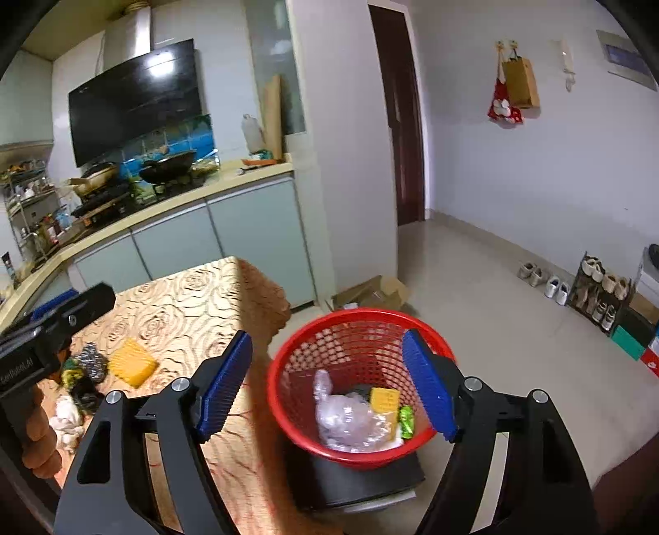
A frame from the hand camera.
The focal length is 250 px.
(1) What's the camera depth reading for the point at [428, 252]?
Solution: 175.6 centimetres
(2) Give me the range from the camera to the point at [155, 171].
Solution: 88.1 centimetres
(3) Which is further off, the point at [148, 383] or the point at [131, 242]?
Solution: the point at [131, 242]
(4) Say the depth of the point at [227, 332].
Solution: 32.2 centimetres
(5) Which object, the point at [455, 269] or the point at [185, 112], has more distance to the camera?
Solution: the point at [455, 269]
